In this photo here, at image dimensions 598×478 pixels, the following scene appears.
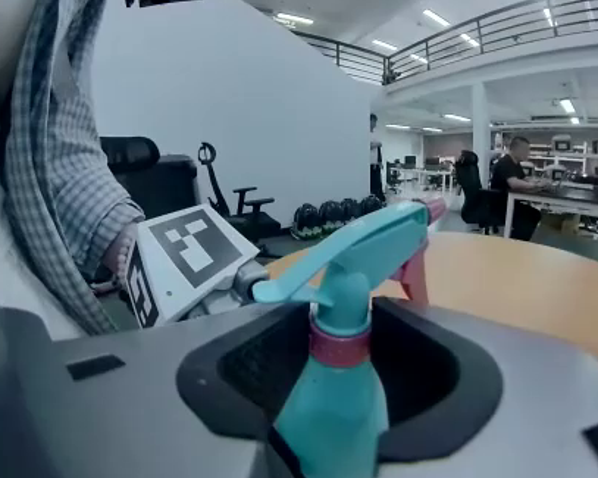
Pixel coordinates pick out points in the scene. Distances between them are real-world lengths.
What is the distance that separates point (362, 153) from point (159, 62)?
106.11 inches

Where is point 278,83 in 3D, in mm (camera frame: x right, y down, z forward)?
(-278, -1655, 2046)

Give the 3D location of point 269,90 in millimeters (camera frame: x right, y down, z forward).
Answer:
(-362, -1539, 2031)

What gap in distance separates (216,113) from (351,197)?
81.74 inches

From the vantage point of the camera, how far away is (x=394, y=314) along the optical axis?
87mm

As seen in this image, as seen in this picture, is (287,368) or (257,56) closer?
(287,368)

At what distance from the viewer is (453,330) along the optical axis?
0.07 m

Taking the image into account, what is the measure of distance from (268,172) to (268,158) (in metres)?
0.16

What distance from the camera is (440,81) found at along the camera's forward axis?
2739 millimetres

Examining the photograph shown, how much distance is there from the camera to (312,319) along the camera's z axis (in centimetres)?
10.5

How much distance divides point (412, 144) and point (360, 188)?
2620mm

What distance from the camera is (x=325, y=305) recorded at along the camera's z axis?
10.0cm

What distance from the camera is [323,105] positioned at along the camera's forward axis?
7.939 feet

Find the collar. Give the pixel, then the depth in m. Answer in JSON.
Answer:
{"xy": [340, 346], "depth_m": 0.102}

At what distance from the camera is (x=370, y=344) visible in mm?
105

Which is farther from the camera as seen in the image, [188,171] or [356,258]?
[188,171]

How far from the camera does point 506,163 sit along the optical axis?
4.739 ft

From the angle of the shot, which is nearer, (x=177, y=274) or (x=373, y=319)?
(x=373, y=319)
